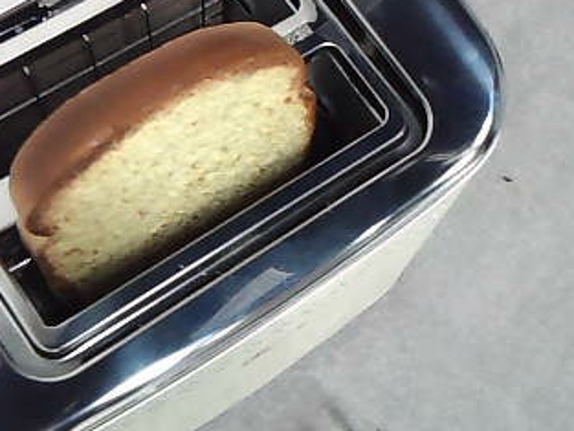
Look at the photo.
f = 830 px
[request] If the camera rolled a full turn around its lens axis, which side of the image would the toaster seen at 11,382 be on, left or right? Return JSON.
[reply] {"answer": "left"}
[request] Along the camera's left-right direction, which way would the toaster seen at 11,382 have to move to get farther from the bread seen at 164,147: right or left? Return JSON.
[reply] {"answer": "left"}
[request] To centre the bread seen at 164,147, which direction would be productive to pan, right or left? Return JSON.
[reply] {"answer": "left"}
